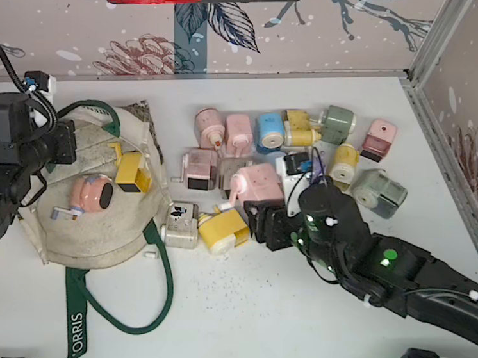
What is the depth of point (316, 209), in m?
0.585
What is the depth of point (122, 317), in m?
0.841
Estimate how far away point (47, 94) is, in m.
0.726
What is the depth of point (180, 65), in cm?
125.5
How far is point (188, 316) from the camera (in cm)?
84.6
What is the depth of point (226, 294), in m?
0.873
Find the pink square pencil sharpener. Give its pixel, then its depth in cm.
(379, 137), 102.4 cm
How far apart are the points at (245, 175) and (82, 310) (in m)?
0.390
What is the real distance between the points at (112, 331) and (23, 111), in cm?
44.8
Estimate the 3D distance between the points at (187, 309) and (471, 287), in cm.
48.3
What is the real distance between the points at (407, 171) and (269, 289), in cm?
43.6
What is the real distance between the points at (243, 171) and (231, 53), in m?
0.517
